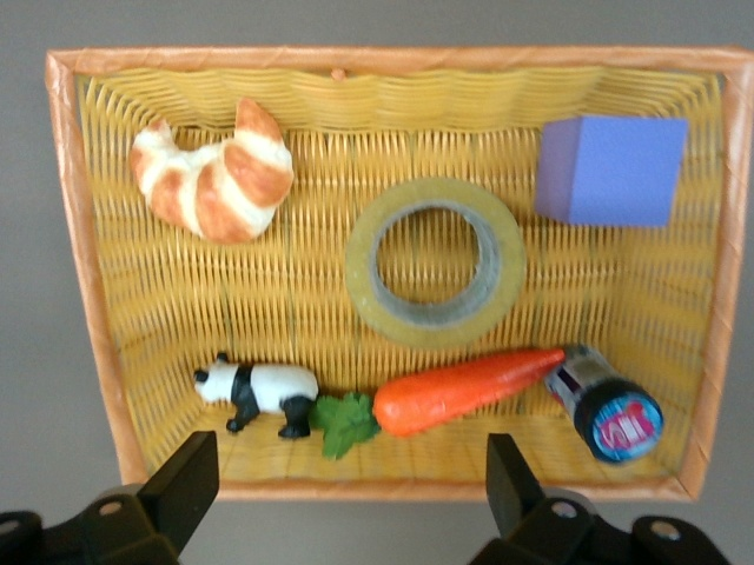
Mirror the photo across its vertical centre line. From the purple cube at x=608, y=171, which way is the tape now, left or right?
Right
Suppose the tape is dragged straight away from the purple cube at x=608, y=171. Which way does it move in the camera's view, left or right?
Left
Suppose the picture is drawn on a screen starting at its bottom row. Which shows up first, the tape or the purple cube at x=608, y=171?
The tape
